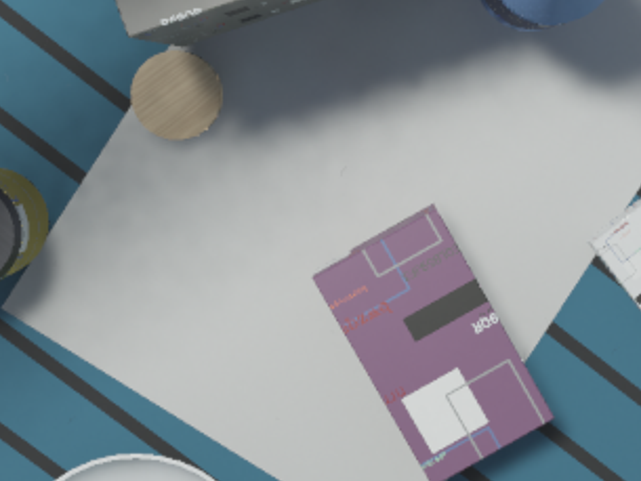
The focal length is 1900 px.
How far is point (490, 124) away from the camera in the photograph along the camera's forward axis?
1316mm

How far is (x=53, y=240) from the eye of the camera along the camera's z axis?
133.0cm

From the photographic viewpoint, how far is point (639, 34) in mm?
1308

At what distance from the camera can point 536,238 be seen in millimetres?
1321

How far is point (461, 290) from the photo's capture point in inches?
49.87

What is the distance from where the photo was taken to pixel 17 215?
4.009 feet

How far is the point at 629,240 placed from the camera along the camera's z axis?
4.222ft
